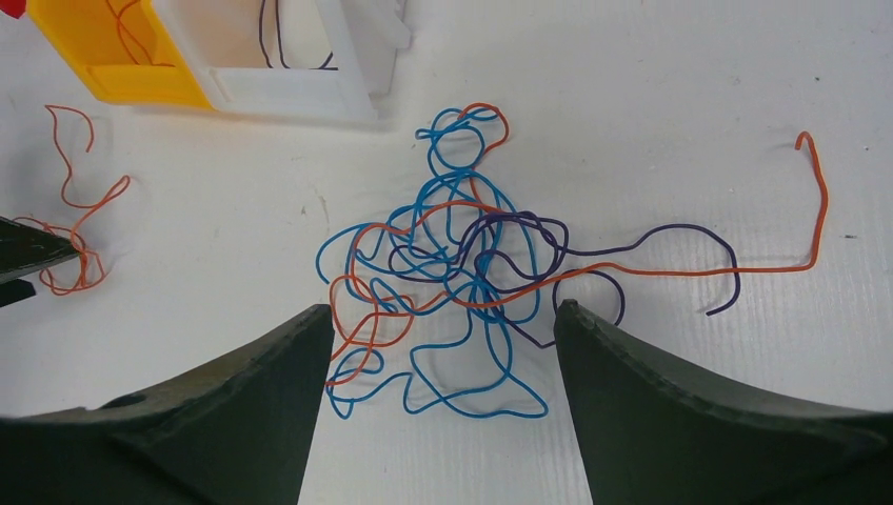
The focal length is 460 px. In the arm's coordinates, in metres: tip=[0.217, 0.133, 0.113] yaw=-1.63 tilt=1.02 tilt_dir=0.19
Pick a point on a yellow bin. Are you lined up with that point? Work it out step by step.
Yellow bin: pixel (106, 34)
Going straight down, the gripper lands at: (517, 305)
Gap right in the image ~ -0.288 m
Gap up in the image ~ 0.196 m
Image right, in the arm's axes = (cos(yaw), sin(yaw)) = (cos(-1.63), sin(-1.63)) = (-0.059, -0.998)
Image up, in the arm's axes = (-sin(yaw), cos(yaw)) = (0.998, -0.059)
Move = gap right * image right + gap up * image up = -0.288 * (-0.059, -0.998) + 0.196 * (0.998, -0.059) = (0.213, 0.276) m
Target = tip + move = (0.217, 0.133) + (0.213, 0.276) = (0.430, 0.409) m
Length of the move = sqrt(0.213**2 + 0.276**2) = 0.349 m
Lined up (within 0.02 m)? 0.349 >= 0.02, so no
